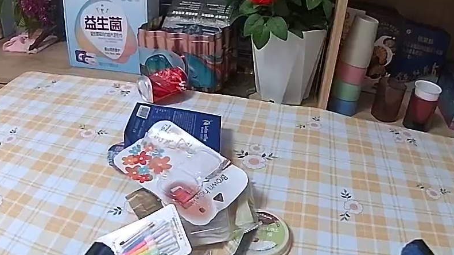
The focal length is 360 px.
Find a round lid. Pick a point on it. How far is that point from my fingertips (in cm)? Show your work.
Where the fingertips would meet: pixel (262, 245), depth ≈ 12.9 cm
Round lid: pixel (270, 247), depth ≈ 41.8 cm
Ahead = object depth - fingertip depth = 41.8 - 12.9 = 28.9 cm
Right of the fingertips ≈ 1.1 cm
Down from the fingertips ≈ 8.4 cm
Straight-line distance = √(ahead² + right² + down²) = √(28.9² + 1.1² + 8.4²) = 30.1 cm
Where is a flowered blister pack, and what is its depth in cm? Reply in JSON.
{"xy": [190, 177], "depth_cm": 44.4}
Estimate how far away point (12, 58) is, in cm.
95.1
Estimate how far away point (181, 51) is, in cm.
74.4
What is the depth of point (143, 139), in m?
0.487
